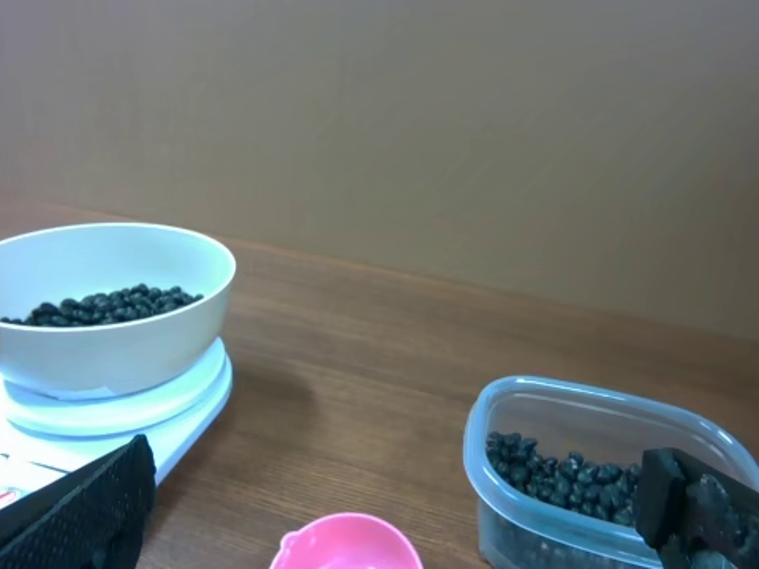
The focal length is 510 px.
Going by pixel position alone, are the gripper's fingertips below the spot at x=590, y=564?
No.

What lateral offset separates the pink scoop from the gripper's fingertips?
Left 1.1 in.

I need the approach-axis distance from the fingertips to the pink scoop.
4.1 in.

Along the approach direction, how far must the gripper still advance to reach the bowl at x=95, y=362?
6.6 in.

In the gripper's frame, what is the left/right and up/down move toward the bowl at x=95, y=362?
Left 6.8 in, then down 3.4 in.

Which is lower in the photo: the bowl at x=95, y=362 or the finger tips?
The finger tips.

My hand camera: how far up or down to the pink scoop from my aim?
Down 5.9 in.

